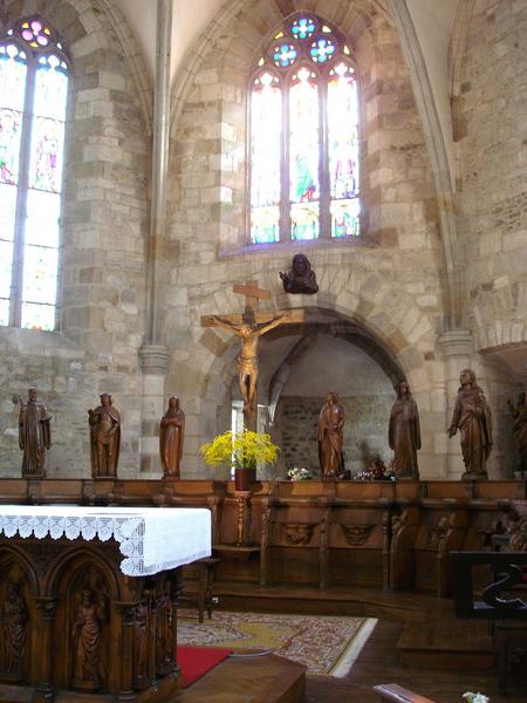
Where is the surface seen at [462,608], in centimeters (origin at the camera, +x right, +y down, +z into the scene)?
(57, 74, 244)

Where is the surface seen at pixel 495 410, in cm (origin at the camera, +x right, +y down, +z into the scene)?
(345, 88, 1255)

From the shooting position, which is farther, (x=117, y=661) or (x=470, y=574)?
(x=117, y=661)

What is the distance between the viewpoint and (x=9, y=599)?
4.80m

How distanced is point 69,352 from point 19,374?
2.83 feet

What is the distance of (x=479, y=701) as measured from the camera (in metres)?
2.56

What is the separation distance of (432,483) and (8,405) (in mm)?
6485

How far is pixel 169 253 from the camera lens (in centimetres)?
1417

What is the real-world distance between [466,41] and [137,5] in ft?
17.6

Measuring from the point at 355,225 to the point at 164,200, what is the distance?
317 cm

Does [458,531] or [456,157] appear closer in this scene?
[458,531]

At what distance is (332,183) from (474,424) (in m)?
5.83

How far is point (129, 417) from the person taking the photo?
44.2 ft

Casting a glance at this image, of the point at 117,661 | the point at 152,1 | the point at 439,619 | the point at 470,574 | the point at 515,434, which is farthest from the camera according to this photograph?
the point at 152,1

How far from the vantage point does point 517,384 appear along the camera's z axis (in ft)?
42.9

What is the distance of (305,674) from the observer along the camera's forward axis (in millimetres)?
5320

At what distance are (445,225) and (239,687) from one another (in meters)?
9.12

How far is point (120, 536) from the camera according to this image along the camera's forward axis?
4.31 meters

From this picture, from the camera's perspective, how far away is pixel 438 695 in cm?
521

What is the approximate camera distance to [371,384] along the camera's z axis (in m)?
18.7

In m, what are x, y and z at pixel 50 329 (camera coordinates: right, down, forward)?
(-3.45, -0.35, 13.70)

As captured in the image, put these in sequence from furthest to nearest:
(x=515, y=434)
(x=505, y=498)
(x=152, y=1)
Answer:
1. (x=152, y=1)
2. (x=515, y=434)
3. (x=505, y=498)
